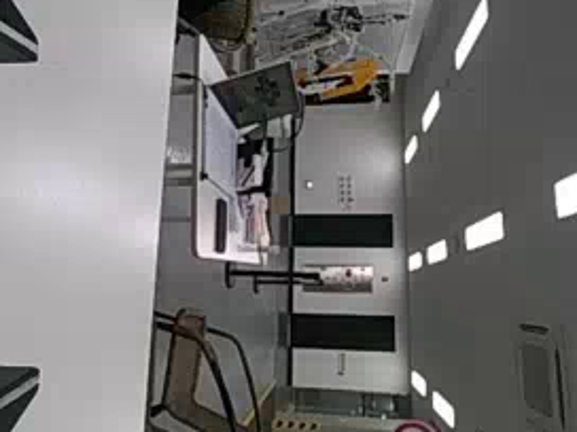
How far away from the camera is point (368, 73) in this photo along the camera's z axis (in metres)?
6.373

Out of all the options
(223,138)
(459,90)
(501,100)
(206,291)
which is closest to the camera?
(223,138)

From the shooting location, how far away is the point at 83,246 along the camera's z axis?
423 mm

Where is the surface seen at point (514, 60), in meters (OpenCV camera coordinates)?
(2.088, -1.453, 4.413)

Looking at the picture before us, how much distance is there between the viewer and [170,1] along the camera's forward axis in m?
0.639

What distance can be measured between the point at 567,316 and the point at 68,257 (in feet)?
12.491

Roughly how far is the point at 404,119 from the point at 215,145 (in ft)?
26.614

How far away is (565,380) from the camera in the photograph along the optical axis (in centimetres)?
345.4

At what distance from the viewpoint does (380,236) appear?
897.2cm

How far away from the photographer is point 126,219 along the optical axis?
509 mm

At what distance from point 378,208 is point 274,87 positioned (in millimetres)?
7788

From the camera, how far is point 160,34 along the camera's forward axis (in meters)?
0.601

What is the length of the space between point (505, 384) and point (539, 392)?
74.3cm

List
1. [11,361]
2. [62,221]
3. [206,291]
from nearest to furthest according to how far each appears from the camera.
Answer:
[11,361]
[62,221]
[206,291]

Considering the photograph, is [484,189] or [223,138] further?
[484,189]

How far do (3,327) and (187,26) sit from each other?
1.176 metres

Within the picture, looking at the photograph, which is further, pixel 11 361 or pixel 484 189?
pixel 484 189

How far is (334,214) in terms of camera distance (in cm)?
896.6

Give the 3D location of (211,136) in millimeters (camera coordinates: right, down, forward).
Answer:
(-211, -216, 1235)

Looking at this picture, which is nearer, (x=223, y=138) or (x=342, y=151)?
(x=223, y=138)

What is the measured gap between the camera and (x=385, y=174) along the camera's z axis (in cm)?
892.2

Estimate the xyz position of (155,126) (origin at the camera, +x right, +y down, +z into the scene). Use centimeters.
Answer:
(-17.5, -11.9, 59.2)

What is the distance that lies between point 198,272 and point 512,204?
295.7 centimetres
